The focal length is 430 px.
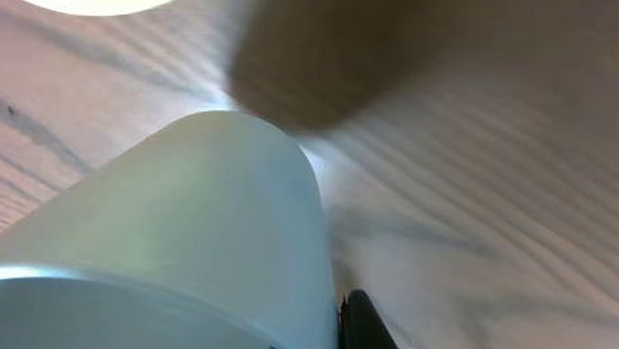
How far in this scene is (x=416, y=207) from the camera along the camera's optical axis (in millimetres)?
200

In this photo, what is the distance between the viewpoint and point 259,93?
0.184 metres

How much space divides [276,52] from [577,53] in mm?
119

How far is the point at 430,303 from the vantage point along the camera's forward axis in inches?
8.80

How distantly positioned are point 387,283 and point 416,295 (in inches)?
0.66

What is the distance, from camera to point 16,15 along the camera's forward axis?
181 mm

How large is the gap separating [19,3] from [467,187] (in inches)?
8.12

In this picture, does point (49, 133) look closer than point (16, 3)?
No

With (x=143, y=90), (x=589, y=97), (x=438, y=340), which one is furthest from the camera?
(x=438, y=340)

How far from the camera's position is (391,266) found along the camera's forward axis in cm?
21.6

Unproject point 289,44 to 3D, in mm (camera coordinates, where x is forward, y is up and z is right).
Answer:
(173, 53, -8)

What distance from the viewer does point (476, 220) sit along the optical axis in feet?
0.653

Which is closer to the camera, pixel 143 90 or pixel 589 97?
pixel 589 97

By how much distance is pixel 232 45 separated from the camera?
0.176 m

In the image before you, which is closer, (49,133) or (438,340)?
(49,133)

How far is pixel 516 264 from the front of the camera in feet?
0.680

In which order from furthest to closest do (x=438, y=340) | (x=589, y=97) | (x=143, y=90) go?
(x=438, y=340), (x=143, y=90), (x=589, y=97)

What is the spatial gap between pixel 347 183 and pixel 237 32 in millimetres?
81

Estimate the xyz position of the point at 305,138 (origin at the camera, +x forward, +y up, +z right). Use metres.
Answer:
(0.191, 0.016, -0.002)

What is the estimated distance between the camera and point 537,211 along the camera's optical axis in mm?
193

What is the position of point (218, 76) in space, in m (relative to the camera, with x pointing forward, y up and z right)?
(0.183, 0.042, -0.039)

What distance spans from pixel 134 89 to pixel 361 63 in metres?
0.099

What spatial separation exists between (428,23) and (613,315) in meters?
0.177
